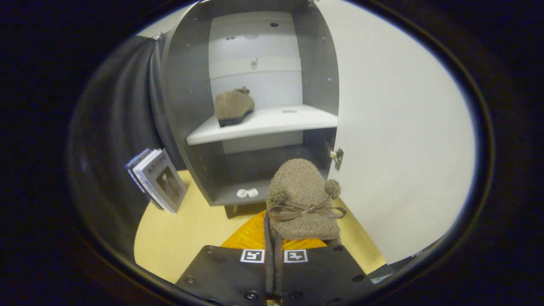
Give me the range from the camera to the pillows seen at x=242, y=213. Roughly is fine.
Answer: Not visible
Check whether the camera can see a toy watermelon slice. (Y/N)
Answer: N
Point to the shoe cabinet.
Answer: x=187, y=106
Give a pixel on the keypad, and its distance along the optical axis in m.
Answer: Can't see any keypad
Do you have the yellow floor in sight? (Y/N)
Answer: Y
